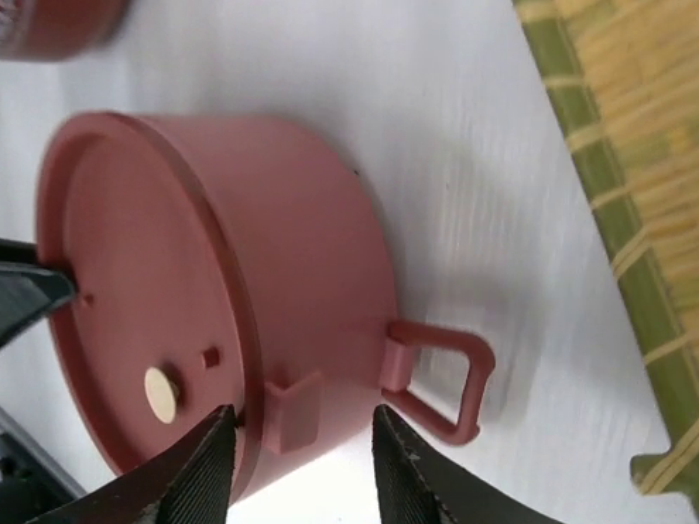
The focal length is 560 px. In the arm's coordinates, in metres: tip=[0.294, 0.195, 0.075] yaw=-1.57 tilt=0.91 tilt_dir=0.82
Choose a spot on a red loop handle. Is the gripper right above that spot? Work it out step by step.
Red loop handle: pixel (410, 334)
Going straight down, the gripper lands at: (310, 408)
Offset right in the picture ≈ 0.003 m
Offset up in the picture ≈ 0.013 m
Picture right, in the arm's axes = (cos(yaw), sin(yaw)) = (cos(-1.57), sin(-1.57)) = (0.001, -1.000)
Picture up, in the arm's axes = (-sin(yaw), cos(yaw)) = (1.000, 0.001)
Move = offset right × picture right + offset up × picture up = 0.003 × (0.001, -1.000) + 0.013 × (1.000, 0.001) = (0.013, -0.003) m
Goal = tip + move = (0.294, 0.195) + (0.013, -0.003) = (0.307, 0.192) m
Length of the move = √(0.013² + (-0.003)²) = 0.013 m
Lined up (within 0.02 m)? 0.013 < 0.02, so yes
